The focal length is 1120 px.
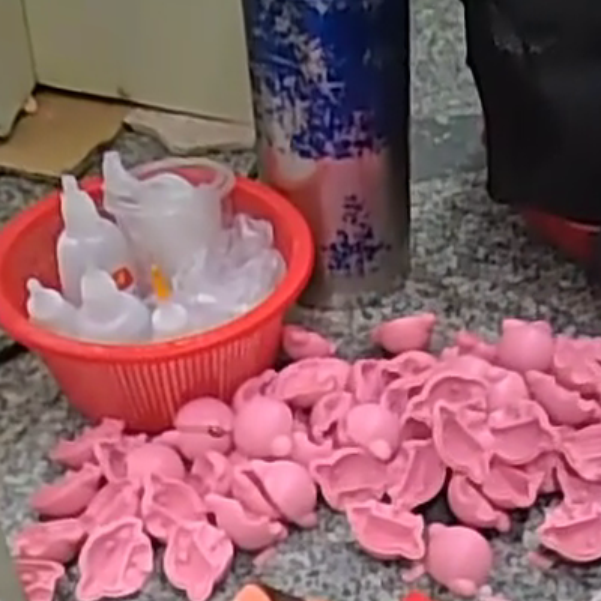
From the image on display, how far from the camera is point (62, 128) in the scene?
78.6 centimetres

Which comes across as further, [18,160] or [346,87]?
[18,160]

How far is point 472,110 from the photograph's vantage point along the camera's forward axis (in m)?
0.790

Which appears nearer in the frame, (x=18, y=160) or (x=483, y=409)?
(x=483, y=409)

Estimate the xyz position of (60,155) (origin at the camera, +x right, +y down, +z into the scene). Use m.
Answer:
(-0.155, -0.094, 0.760)

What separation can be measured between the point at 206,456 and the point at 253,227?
0.128 m

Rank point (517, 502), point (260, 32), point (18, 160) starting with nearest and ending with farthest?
point (517, 502)
point (260, 32)
point (18, 160)

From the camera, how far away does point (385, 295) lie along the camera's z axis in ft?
2.044

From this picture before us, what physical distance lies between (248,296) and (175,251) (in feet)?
0.143

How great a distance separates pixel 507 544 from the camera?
478mm

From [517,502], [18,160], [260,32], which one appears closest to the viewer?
[517,502]

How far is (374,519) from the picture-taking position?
0.479 m

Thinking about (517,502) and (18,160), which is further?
(18,160)

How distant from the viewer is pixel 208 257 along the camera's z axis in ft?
1.854

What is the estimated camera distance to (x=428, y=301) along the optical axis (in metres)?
0.618

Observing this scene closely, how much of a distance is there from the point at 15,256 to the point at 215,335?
114mm

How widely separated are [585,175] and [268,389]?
194 mm

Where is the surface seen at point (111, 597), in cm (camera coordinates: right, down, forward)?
(-7.8, 12.3, 46.5)

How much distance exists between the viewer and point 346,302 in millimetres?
618

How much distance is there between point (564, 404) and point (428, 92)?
14.81 inches

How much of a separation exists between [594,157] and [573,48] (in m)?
0.059

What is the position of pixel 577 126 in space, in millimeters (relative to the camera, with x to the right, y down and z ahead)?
(142, -89, 569)

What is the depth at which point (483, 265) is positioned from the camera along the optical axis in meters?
0.642
